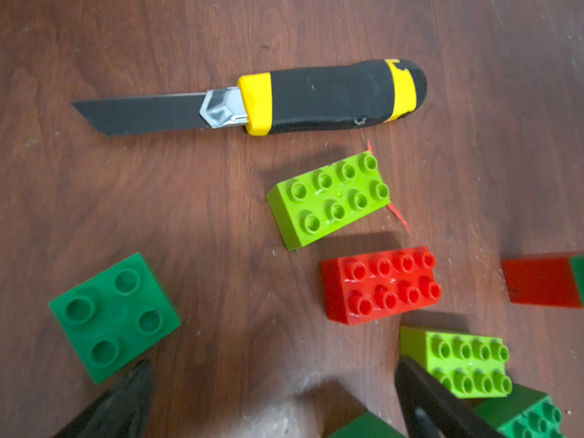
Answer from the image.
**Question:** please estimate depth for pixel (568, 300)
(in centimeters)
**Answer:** 16.8 centimeters

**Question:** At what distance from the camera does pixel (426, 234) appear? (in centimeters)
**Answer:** 17.8 centimeters

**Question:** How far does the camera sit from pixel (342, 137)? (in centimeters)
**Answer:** 16.5 centimeters

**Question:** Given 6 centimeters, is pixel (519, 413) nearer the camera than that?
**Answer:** no

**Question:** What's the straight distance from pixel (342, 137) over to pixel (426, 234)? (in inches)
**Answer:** 3.4 inches

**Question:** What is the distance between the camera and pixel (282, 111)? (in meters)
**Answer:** 0.133 meters

